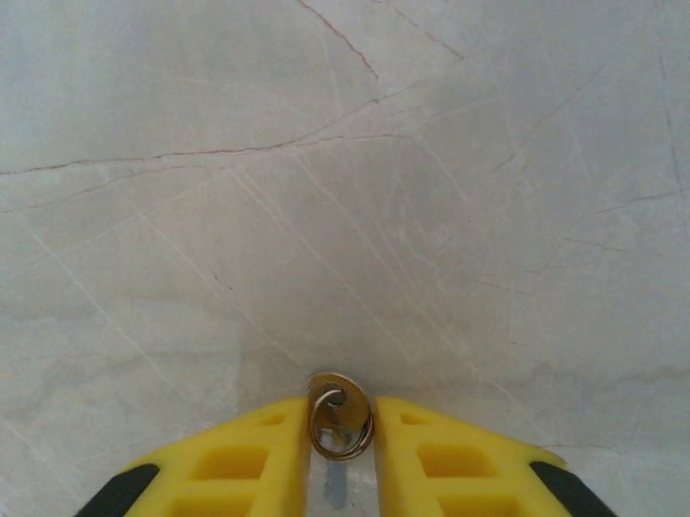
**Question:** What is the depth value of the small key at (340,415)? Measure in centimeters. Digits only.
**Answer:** 9.2

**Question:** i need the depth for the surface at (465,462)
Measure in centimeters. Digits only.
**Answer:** 7.2

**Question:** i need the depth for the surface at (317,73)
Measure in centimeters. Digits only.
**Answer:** 8.6

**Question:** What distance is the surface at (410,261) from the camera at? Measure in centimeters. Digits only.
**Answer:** 9.0

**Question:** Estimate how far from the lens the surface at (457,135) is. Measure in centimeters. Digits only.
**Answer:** 8.6

